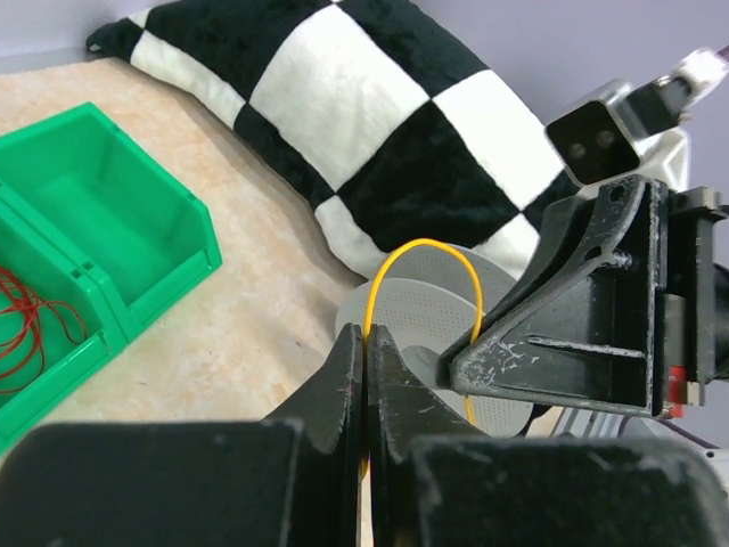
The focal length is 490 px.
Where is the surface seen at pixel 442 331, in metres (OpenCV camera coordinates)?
(0.068, 0.050, 0.428)

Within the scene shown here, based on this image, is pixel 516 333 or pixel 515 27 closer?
pixel 516 333

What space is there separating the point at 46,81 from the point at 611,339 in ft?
1.922

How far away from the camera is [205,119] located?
0.604 m

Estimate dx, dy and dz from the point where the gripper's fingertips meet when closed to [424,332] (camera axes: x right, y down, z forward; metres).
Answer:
(0.052, 0.033, 0.290)

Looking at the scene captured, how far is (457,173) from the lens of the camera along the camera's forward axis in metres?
0.513

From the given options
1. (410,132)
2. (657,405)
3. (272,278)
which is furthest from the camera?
(272,278)

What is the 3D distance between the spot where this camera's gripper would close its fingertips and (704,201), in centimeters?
15.3

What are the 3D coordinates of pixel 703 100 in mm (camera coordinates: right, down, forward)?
(415, -211, 595)

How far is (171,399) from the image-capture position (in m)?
0.432

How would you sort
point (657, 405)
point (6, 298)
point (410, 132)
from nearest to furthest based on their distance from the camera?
point (657, 405) < point (6, 298) < point (410, 132)

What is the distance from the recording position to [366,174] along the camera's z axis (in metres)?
0.535

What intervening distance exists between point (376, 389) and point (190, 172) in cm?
52.0

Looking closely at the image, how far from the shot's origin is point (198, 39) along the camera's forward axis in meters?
0.542

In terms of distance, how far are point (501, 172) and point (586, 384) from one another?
0.365 m

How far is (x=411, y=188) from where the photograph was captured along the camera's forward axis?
52.3 centimetres

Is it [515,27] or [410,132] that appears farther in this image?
[515,27]

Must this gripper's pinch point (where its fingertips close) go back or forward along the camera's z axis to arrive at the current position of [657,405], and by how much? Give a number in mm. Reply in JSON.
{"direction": "forward", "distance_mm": 39}

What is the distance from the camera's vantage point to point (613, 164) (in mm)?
237

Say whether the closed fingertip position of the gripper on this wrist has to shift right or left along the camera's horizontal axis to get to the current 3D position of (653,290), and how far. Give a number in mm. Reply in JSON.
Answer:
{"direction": "right", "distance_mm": 116}

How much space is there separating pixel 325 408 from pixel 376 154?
0.465 m

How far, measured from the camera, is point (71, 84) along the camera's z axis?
1.740 feet

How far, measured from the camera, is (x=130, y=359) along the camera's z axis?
0.430 metres

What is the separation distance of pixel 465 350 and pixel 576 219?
0.091 m

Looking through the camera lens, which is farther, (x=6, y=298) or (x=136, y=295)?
(x=136, y=295)

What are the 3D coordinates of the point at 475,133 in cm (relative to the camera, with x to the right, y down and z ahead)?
(11.9, -14.9, 52.6)

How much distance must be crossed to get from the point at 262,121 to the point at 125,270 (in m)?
0.224
